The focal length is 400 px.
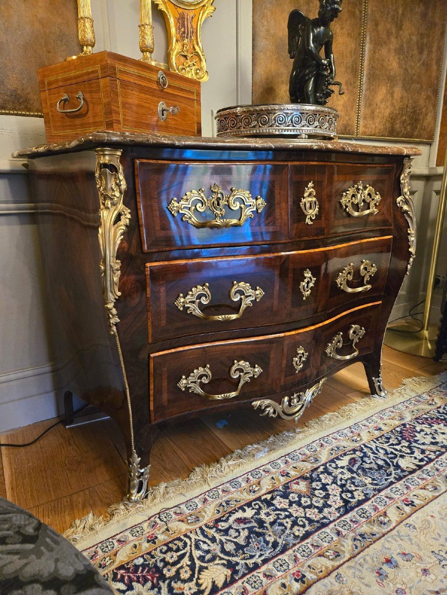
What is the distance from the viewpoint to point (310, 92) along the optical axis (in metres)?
1.31

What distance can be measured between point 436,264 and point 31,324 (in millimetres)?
2198

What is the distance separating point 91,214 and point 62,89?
0.35 m

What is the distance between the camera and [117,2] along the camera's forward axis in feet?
4.14

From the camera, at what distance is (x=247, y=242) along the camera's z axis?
1.01 m

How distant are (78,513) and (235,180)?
3.07 ft

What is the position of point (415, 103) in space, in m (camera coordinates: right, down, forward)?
(1.03, -1.04, 2.14)

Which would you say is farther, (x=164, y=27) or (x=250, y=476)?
(x=164, y=27)

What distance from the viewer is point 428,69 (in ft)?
6.97

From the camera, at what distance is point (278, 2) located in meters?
1.55

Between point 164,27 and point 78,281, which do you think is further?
point 164,27

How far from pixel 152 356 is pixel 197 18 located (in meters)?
1.19

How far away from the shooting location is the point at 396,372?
1.82 metres

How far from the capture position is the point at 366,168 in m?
1.22

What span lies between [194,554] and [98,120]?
103cm

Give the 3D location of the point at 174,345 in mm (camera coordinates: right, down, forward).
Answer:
(-125, 122, 1007)

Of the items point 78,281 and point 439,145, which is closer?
point 78,281

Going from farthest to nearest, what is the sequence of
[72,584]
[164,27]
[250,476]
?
[164,27], [250,476], [72,584]

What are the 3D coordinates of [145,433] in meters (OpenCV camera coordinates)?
(-0.20, 0.35, 1.04)

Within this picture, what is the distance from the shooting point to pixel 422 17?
6.63 feet

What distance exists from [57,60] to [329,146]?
2.87 ft

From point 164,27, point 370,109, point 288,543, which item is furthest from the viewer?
point 370,109

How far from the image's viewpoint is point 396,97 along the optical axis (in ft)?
6.76
